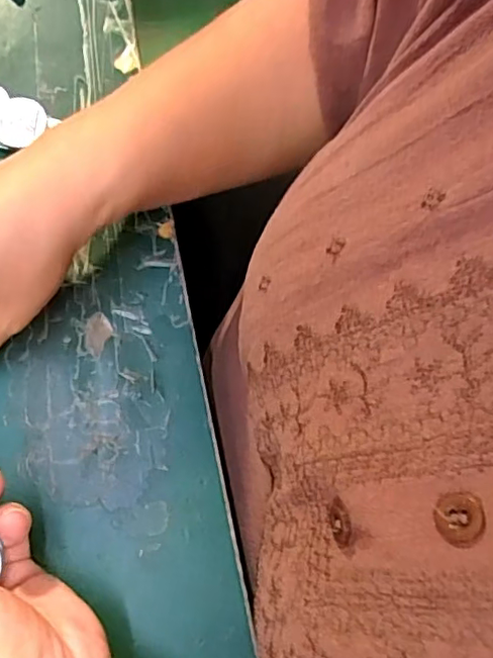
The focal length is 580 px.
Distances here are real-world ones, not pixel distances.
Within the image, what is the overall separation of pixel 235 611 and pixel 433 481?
135mm

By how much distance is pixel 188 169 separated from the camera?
27.7cm

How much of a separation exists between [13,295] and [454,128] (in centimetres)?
17.4

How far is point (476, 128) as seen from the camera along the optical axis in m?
0.18

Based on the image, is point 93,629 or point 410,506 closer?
point 410,506

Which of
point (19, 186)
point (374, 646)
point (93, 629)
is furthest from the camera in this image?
point (19, 186)

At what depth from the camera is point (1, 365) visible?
27.9cm

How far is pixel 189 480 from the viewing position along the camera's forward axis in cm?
27.5

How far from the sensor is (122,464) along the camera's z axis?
27.3 centimetres

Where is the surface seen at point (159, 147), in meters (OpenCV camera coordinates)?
(-0.039, -0.075, 0.248)

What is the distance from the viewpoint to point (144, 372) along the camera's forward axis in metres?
0.29

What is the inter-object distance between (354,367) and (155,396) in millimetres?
122

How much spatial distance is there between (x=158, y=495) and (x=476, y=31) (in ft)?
0.71

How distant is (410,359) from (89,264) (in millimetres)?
181

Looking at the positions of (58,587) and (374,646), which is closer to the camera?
(374,646)

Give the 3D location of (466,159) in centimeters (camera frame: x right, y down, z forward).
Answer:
(6.2, -4.9, 18.4)

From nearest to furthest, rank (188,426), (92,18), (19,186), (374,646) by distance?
(374,646) → (19,186) → (188,426) → (92,18)

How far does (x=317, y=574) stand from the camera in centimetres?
19.1

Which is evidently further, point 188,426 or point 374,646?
point 188,426

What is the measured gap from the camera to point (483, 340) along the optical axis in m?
0.17

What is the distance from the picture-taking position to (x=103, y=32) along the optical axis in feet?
1.16

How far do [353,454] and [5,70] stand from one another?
0.29 m

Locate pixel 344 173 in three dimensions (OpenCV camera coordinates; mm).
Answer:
(32, -53, 215)
